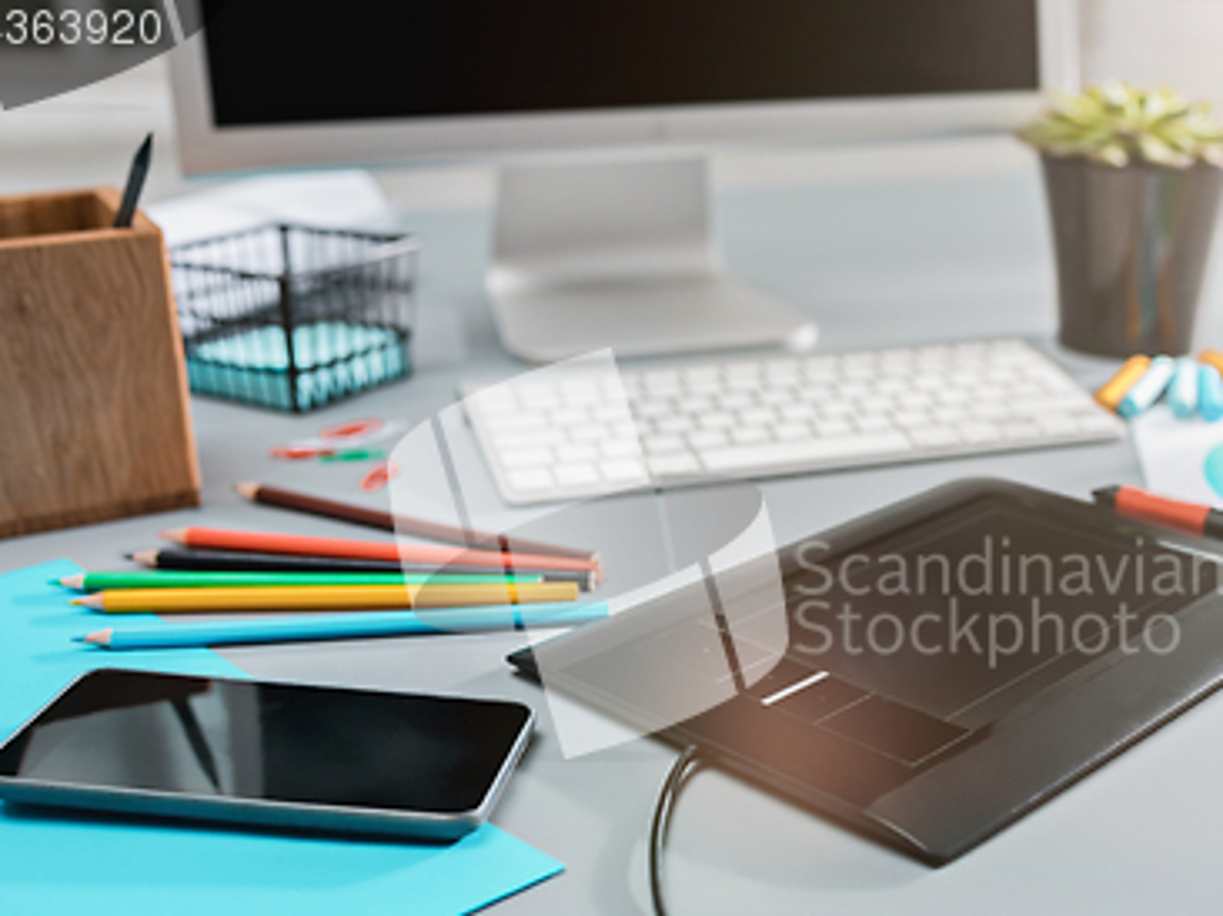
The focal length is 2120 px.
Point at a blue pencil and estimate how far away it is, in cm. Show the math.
Pixel: (352, 623)
Edges: (85, 636), (606, 610)
Apparent size = sqrt((606 - 85)^2 + (636 - 610)^2) = 522 px
True size ≈ 16.3 cm
Distance from the camera = focal length * true size / apparent size = 2120 * 16.3 / 522 = 66.2 cm
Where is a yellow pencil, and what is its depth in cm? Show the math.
Pixel: (325, 600)
Edges: (78, 600), (573, 593)
Apparent size = sqrt((573 - 78)^2 + (600 - 593)^2) = 495 px
True size ≈ 15.7 cm
Distance from the camera = focal length * true size / apparent size = 2120 * 15.7 / 495 = 67.2 cm
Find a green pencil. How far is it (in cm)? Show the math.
Pixel: (272, 580)
Edges: (55, 580), (542, 580)
Apparent size = 542 - 55 = 487 px
True size ≈ 15.7 cm
Distance from the camera = focal length * true size / apparent size = 2120 * 15.7 / 487 = 68.3 cm
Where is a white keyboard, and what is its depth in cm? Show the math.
Pixel: (773, 416)
Edges: (479, 436), (1121, 422)
Apparent size = sqrt((1121 - 479)^2 + (436 - 422)^2) = 642 px
True size ≈ 24.8 cm
Distance from the camera = focal length * true size / apparent size = 2120 * 24.8 / 642 = 81.9 cm
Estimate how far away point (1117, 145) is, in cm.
91.0
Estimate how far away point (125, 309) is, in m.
0.720
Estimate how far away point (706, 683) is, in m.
0.622
